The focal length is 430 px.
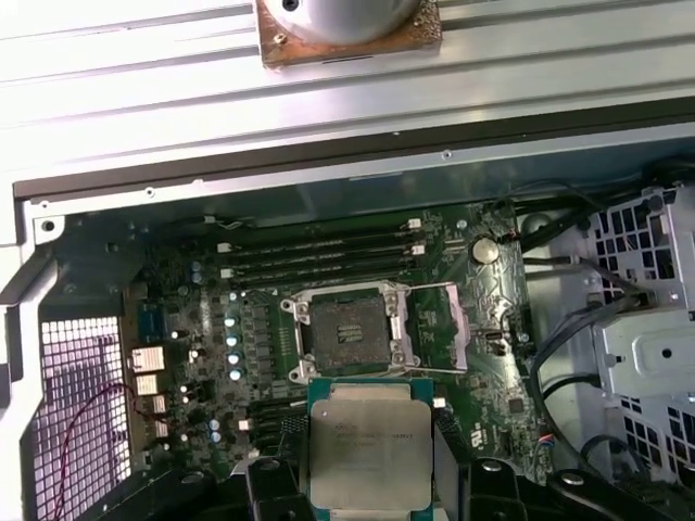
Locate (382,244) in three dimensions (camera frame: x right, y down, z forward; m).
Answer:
(0.030, -0.016, 0.341)

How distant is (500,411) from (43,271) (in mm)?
316

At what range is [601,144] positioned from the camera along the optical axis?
0.637ft

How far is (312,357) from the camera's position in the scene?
33.6cm

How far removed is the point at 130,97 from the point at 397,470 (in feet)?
1.229

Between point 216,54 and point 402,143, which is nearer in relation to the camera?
point 402,143

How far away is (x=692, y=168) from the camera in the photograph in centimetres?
26.3

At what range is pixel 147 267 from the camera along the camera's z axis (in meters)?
0.344

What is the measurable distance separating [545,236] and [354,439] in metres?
0.270

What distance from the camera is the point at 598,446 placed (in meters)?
0.343

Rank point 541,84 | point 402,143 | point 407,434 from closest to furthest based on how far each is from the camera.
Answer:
point 407,434 < point 402,143 < point 541,84

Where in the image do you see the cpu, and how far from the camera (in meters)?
[369,445], 0.150 meters

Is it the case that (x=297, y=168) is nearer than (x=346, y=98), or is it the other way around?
(x=297, y=168)

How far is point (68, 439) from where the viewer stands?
9.49 inches

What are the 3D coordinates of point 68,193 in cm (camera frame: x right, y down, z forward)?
(-12.8, -3.3, 19.8)

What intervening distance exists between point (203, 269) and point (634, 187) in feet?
1.084

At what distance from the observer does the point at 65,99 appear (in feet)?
1.222

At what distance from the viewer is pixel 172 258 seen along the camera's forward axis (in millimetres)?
346
